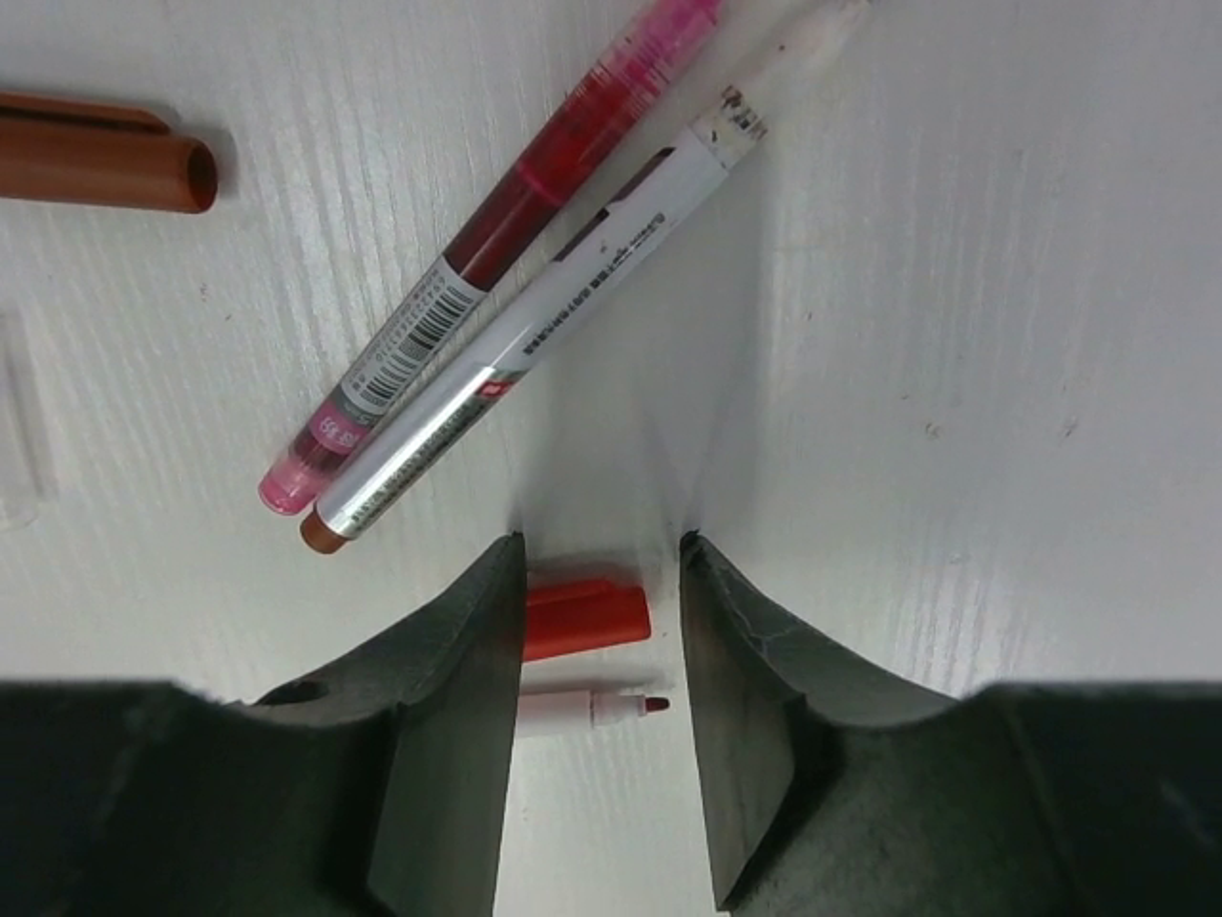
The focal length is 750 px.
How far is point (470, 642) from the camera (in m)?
0.091
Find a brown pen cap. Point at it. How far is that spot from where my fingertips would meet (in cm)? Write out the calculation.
Where the fingertips would meet: pixel (601, 545), depth ≈ 14.9 cm
Brown pen cap: pixel (65, 151), depth ≈ 10.7 cm
Forward = object depth − fingertip depth = 10.7 − 14.9 = -4.2 cm
Right of the fingertips ≈ -7.8 cm
Down from the fingertips ≈ -6.2 cm
Straight-line distance = √(forward² + right² + down²) = √((-4.2)² + (-7.8)² + (-6.2)²) = 10.8 cm
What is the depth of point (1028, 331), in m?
0.129
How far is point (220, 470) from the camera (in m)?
0.142
